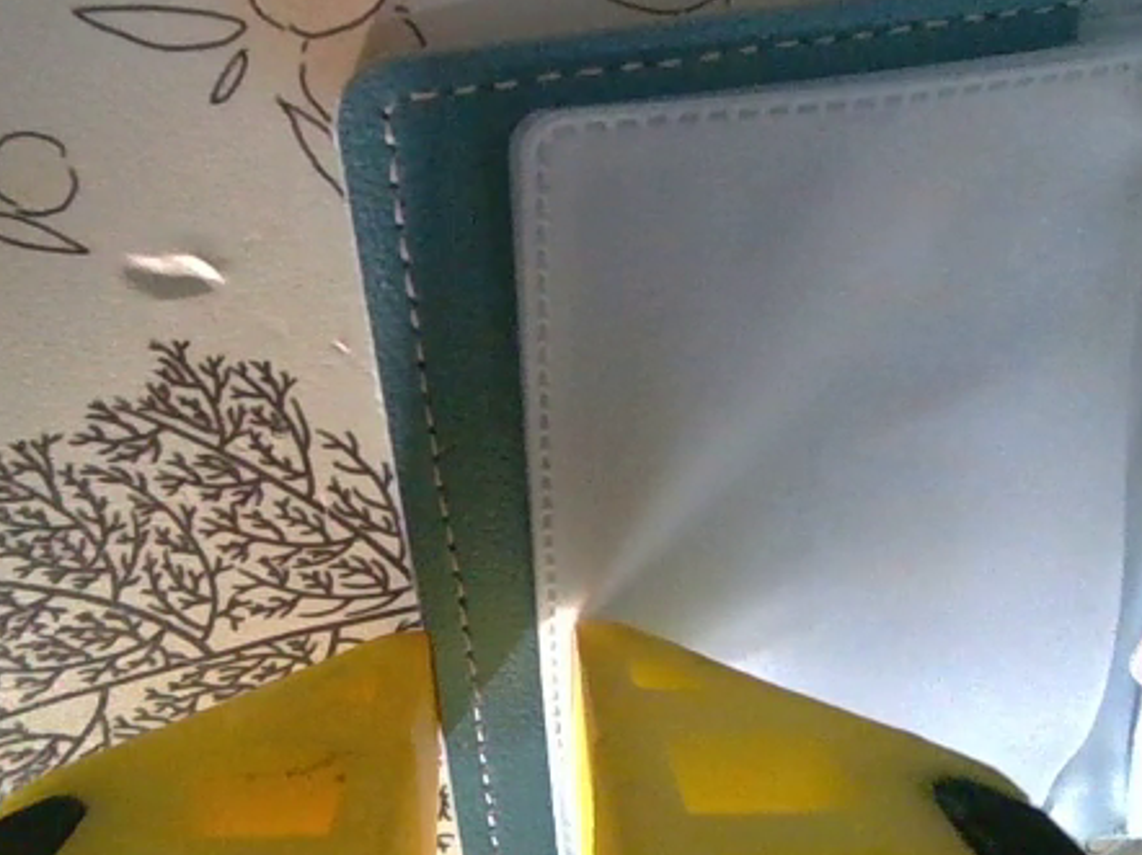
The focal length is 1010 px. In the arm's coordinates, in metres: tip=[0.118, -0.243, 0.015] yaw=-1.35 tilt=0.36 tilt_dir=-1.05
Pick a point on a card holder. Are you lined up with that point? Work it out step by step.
Card holder: pixel (835, 373)
Going straight down, the gripper lands at: (506, 679)
Gap right in the picture ≈ 0.028 m
Gap up in the picture ≈ 0.029 m
Picture right, in the arm's axes = (cos(yaw), sin(yaw)) = (cos(-1.35), sin(-1.35)) = (0.219, -0.976)
Picture up, in the arm's axes = (-sin(yaw), cos(yaw)) = (0.976, 0.219)
Move = gap right · picture right + gap up · picture up = 0.028 · (0.219, -0.976) + 0.029 · (0.976, 0.219) = (0.034, -0.021) m
New position = tip + move = (0.118, -0.243) + (0.034, -0.021) = (0.152, -0.264) m
Distance to move = √(0.034² + (-0.021)²) = 0.040 m
Lined up (within 0.02 m)? 0.040 ≥ 0.02, so no
